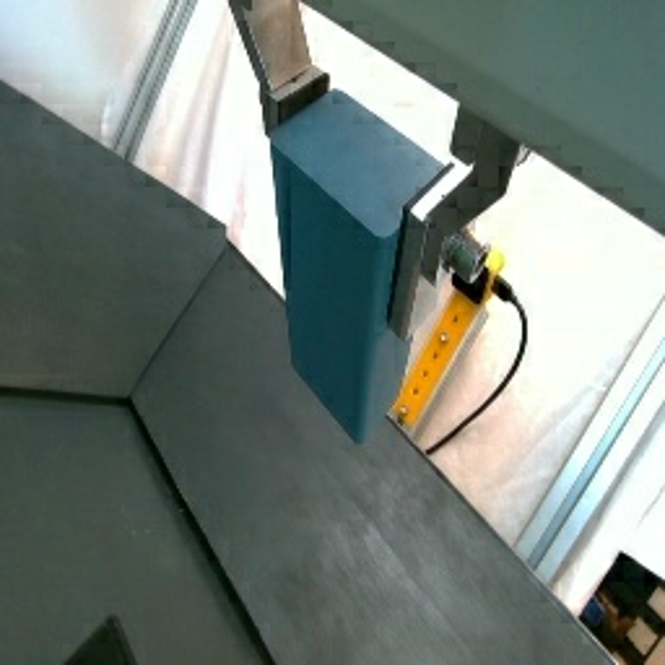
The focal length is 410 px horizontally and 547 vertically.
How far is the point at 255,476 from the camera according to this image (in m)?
0.393

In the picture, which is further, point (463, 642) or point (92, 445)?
point (92, 445)

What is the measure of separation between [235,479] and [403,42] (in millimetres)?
361

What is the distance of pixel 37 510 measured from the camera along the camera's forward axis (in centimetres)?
28.9

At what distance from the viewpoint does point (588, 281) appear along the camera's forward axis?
0.467 meters

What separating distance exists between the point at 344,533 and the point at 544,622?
0.174m

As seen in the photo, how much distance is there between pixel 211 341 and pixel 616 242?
1.569 ft

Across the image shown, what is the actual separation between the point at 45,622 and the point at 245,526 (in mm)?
158

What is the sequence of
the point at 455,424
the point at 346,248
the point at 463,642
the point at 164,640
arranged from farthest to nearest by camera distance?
the point at 455,424 → the point at 463,642 → the point at 164,640 → the point at 346,248

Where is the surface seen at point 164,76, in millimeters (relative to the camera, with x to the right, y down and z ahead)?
(-339, -412, 857)

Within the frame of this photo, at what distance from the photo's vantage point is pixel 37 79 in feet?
2.552

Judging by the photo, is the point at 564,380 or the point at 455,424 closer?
the point at 564,380

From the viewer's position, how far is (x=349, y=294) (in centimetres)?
12.9

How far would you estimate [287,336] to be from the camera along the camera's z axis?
49.2 cm

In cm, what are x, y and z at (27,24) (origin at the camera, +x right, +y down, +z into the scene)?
(-54.2, -42.5, 73.7)

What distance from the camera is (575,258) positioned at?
18.90 inches

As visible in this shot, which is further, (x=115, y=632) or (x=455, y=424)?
(x=455, y=424)

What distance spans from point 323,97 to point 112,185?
1.274ft

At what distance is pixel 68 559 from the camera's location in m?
0.277

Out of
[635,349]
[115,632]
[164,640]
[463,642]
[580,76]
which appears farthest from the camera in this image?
[635,349]

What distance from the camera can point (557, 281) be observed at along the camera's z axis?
48.3 cm

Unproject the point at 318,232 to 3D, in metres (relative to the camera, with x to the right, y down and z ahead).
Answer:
(-0.002, -0.024, 0.127)

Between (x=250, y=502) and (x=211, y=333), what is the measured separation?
17.5cm
